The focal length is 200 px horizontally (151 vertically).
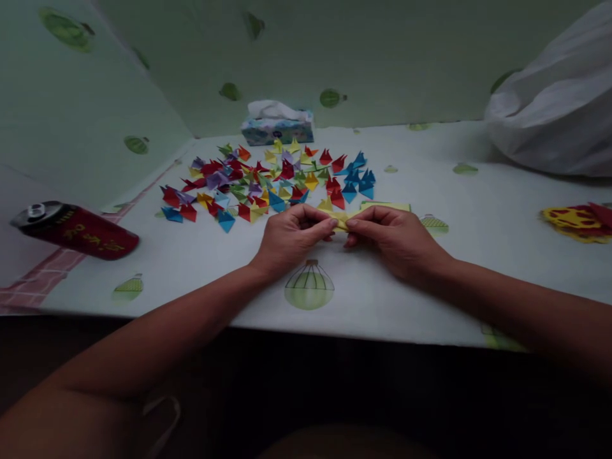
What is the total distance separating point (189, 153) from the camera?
0.561 meters

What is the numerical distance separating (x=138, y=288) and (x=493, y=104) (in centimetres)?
63.4

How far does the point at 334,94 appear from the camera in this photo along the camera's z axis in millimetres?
483

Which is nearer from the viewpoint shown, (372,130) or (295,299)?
(295,299)

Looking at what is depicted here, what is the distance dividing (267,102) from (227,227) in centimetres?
41.8

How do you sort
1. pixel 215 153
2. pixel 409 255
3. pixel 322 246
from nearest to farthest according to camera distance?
pixel 409 255 < pixel 322 246 < pixel 215 153

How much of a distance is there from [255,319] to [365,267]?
6.28 inches

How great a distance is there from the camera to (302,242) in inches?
8.65

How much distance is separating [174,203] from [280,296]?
0.320 metres

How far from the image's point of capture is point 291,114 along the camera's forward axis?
483 mm

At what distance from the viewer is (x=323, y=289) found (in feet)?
0.810

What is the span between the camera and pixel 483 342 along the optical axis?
7.41 inches

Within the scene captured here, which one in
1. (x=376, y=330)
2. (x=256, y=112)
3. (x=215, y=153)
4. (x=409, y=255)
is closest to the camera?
(x=409, y=255)

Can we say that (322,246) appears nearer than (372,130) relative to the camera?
Yes

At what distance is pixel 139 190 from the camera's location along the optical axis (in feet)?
1.527

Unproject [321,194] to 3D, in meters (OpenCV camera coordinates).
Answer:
(0.031, -0.088, 0.377)

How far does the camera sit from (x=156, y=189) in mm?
463

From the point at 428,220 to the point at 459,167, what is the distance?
0.196m

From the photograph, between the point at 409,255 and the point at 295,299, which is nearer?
the point at 409,255

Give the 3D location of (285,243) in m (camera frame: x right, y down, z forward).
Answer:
(-0.022, 0.021, 0.218)

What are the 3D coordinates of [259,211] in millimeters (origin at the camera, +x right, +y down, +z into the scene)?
(-79, -41, 347)

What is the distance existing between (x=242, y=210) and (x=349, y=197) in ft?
0.633

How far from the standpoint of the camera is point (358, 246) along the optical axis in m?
0.277
